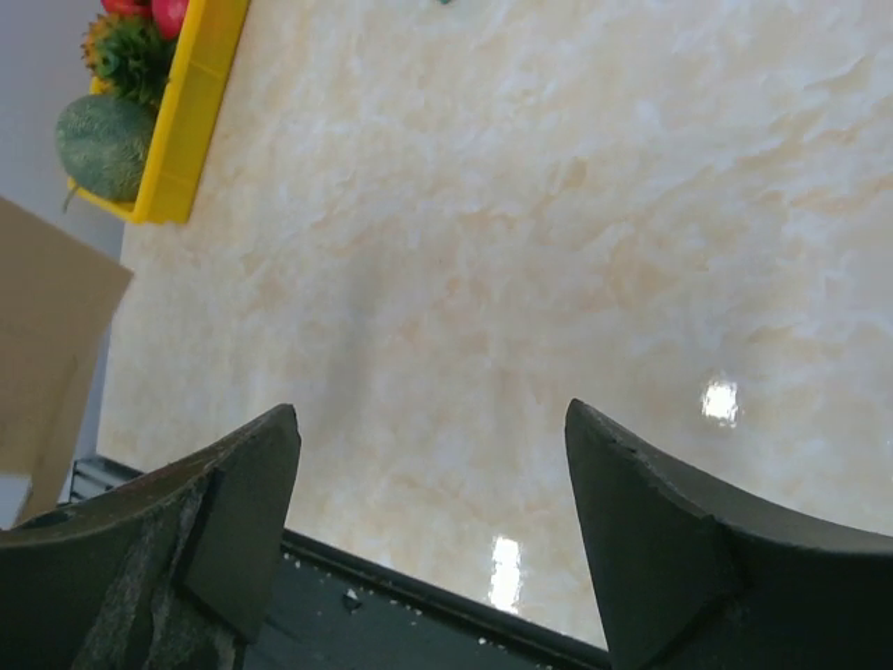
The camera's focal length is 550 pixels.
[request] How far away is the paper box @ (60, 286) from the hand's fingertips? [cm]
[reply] Around 15.6 cm
